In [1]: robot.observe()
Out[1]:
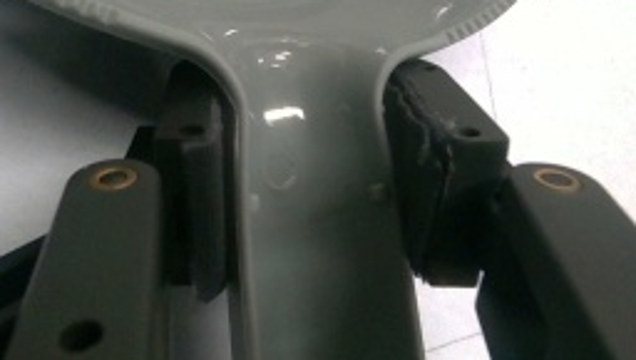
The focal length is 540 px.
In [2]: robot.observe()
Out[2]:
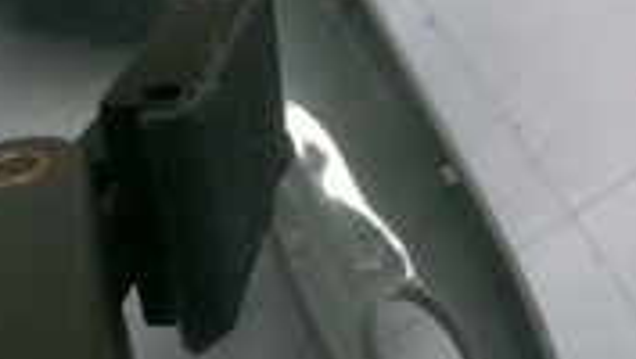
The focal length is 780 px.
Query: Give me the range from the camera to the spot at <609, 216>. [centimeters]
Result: 14.3 centimetres.
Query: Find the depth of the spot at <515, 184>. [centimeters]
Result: The camera is 14.4 centimetres from the spot at <515, 184>.
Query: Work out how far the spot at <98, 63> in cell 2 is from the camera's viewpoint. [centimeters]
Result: 14.2 centimetres or so.
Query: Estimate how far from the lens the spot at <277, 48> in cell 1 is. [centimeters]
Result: The camera is 9.5 centimetres from the spot at <277, 48> in cell 1.
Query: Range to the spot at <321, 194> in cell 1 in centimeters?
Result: The camera is 8.8 centimetres from the spot at <321, 194> in cell 1.
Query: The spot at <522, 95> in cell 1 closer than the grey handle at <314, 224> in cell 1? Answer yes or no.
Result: No.
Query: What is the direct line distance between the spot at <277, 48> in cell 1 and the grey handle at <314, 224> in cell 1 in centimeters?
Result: It's about 3.2 centimetres.
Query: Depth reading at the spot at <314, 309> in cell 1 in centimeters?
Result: Around 8.0 centimetres.
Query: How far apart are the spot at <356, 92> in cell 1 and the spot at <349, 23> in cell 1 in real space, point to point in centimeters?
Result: Estimated: 1.7 centimetres.
